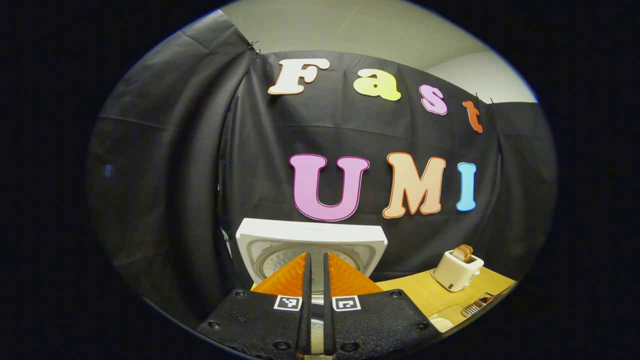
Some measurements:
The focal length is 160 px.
Q1. What is the depth value of the spot at (247, 80)?
A1. about 534 millimeters

Q2. Has the spot at (391, 276) got more than 400 millimeters of space between it and the camera? Write 1 for yes and 0 for no.
A2. 1

Q3. Where along the depth axis is the spot at (301, 104), counting from the camera?
A3. about 585 millimeters

